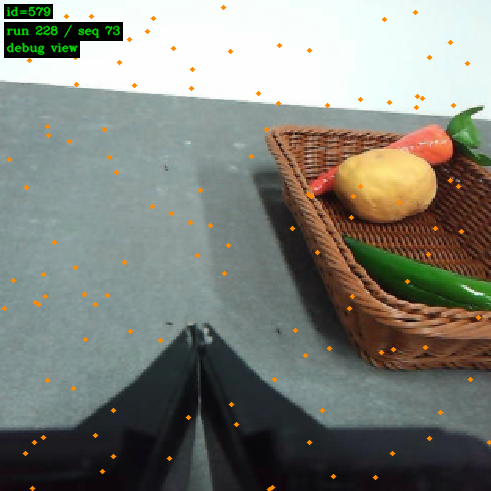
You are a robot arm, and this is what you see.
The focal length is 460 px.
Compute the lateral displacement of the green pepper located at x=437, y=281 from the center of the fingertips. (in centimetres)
15.6 centimetres to the right, roughly.

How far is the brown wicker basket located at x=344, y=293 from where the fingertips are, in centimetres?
That's about 15.8 centimetres.

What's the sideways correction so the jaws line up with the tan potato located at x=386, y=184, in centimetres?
For the tan potato located at x=386, y=184: 15.7 centimetres to the right.

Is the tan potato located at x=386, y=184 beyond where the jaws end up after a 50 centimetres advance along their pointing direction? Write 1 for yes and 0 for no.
0

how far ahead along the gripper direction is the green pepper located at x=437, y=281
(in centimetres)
Around 16.4 centimetres to go.

